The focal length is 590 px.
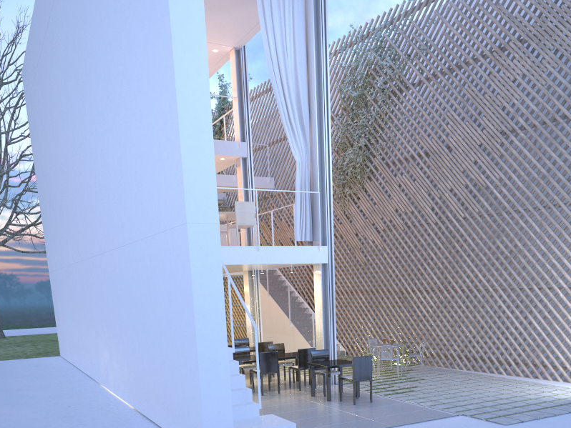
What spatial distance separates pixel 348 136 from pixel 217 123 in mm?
3795

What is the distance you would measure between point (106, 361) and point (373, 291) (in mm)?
3732

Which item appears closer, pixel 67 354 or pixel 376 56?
pixel 376 56

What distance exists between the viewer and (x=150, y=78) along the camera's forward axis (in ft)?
13.2

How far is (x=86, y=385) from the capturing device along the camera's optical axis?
664 centimetres

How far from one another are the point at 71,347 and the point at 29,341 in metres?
5.71

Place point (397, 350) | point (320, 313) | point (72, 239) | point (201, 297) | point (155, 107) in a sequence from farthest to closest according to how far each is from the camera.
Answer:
1. point (72, 239)
2. point (397, 350)
3. point (320, 313)
4. point (155, 107)
5. point (201, 297)

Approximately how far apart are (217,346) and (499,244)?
3.96m

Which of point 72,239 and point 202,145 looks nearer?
point 202,145

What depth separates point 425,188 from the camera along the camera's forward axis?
737 centimetres

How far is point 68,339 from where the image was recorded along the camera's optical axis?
8.87 m

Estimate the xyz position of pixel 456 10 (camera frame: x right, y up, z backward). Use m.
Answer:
(1.80, 1.99, -7.22)

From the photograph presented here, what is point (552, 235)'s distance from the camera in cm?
589

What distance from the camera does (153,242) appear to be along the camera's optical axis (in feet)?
13.7

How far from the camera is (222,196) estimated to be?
11.6 metres

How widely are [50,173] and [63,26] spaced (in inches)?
102

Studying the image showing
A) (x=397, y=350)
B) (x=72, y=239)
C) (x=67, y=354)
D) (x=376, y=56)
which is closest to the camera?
(x=397, y=350)

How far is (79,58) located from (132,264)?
2.18 meters

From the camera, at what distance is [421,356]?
6668mm

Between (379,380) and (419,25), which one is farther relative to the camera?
(419,25)

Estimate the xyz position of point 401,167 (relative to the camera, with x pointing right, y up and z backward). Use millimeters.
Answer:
(1413, 520, -7738)

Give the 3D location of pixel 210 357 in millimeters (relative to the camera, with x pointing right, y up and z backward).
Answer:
(-454, -815, -3456)

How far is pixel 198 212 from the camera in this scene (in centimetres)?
355
